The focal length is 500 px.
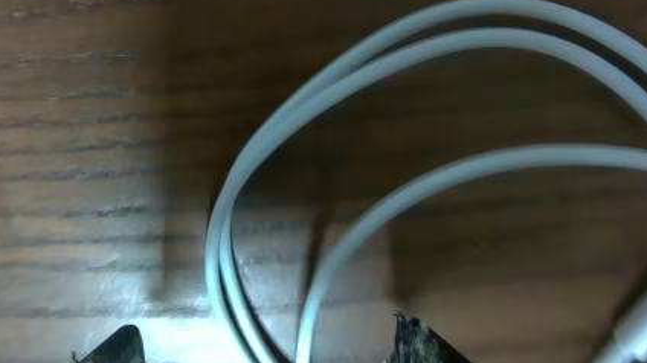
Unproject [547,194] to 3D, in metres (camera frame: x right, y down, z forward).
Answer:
(0.047, 0.003, 0.112)

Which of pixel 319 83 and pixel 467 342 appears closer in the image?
pixel 319 83

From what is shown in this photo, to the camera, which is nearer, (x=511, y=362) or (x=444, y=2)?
(x=444, y=2)

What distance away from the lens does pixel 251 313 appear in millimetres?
112

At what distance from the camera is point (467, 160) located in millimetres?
107

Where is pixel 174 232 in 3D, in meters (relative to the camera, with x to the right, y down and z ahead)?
(-0.032, 0.011, 0.105)

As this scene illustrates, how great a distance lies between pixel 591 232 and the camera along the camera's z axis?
0.379 feet

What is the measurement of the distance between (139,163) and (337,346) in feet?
0.204

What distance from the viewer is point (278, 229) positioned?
4.21 inches

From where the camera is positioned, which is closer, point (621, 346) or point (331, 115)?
point (331, 115)

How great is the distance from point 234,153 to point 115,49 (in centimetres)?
3.1

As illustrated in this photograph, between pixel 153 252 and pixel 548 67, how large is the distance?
3.52 inches

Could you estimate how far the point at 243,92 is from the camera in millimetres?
98

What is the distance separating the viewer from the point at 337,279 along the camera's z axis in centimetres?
11.2

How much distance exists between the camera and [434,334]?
89 mm

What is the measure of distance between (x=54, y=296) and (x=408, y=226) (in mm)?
81

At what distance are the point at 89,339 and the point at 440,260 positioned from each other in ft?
0.272

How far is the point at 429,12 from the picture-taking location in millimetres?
99

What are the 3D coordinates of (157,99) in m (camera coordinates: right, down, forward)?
(-0.033, -0.016, 0.097)

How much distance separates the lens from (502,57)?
0.103 m
